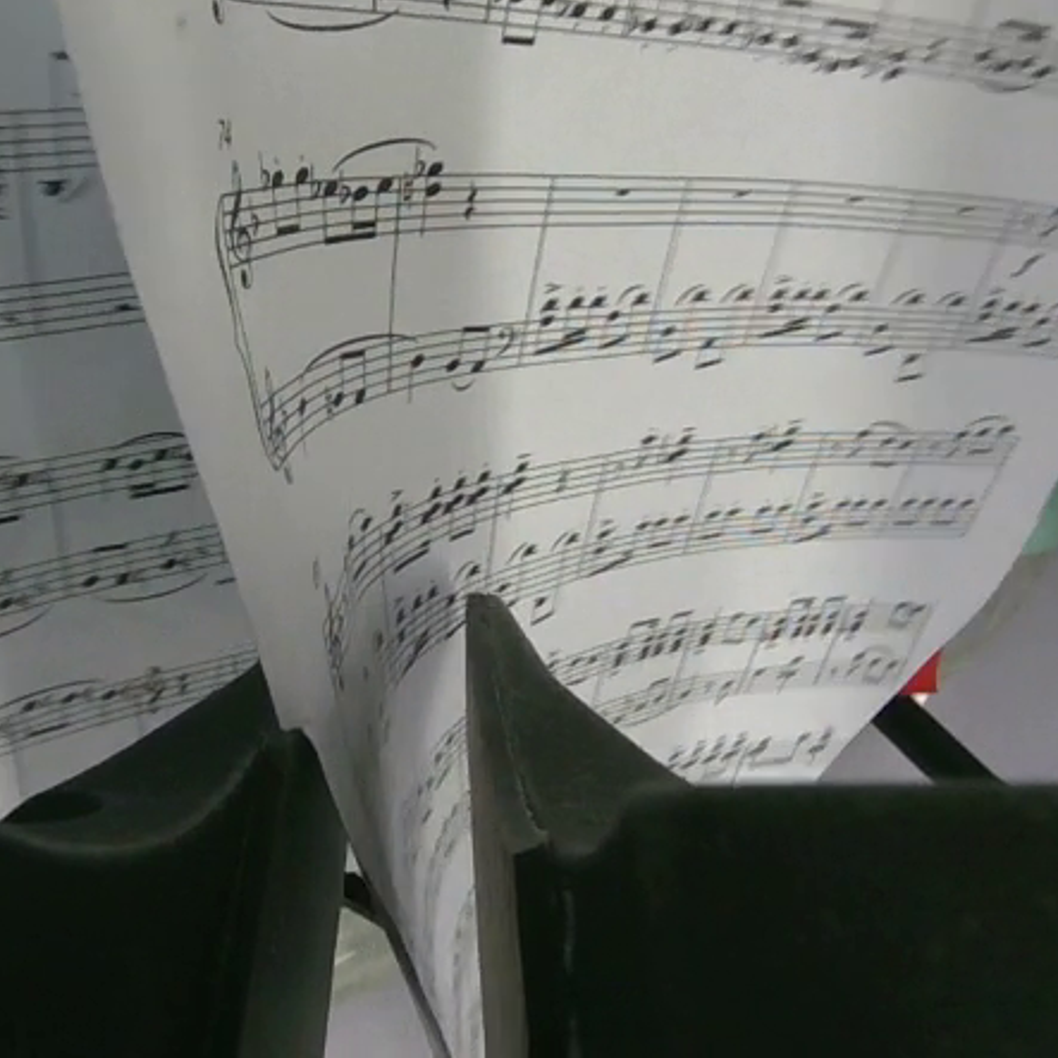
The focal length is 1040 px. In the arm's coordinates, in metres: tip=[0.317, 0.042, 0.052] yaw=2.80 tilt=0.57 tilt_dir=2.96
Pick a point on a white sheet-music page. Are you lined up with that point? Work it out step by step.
White sheet-music page: at (660, 390)
Spot straight below the gripper: (408, 610)
Error right in the picture ≈ 0.048 m
Error up in the picture ≈ 0.016 m
Picture right, in the arm's axes = (cos(yaw), sin(yaw)) = (cos(2.80), sin(2.80)) = (-0.942, 0.335)
Picture up, in the arm's axes = (-sin(yaw), cos(yaw)) = (-0.335, -0.942)
Move = error right × picture right + error up × picture up = 0.048 × (-0.942, 0.335) + 0.016 × (-0.335, -0.942) = (-0.051, 0.001) m
Goal = tip + move = (0.317, 0.042) + (-0.051, 0.001) = (0.266, 0.043) m
Distance to move = √((-0.051)² + 0.001²) = 0.051 m
Lined up (within 0.02 m)? 0.051 ≥ 0.02, so no
